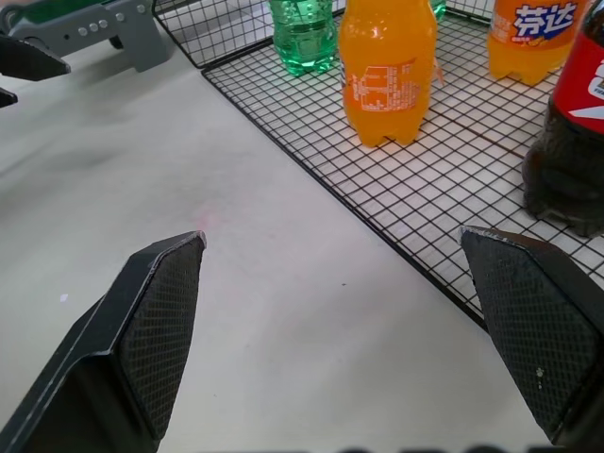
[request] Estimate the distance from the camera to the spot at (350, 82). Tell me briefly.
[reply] Roughly 248 millimeters.
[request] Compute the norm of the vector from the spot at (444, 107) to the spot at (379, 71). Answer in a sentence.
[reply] It comes to 102 millimeters.
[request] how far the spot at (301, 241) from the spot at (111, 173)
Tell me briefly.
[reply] ~185 millimeters
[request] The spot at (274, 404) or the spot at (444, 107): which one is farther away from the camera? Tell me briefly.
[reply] the spot at (444, 107)
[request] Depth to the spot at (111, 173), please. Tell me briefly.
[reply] Somewhere near 313 millimeters.
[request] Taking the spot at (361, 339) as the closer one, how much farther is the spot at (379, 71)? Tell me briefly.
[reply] Something like 44 millimeters.
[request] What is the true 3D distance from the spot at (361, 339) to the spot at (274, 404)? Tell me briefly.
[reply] Straight line: 52 millimeters.
